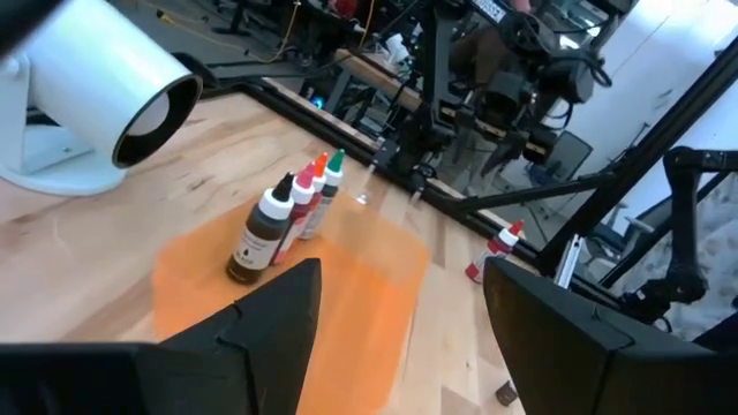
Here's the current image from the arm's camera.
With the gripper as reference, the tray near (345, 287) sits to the left.
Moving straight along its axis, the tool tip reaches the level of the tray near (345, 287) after 0.289 m.
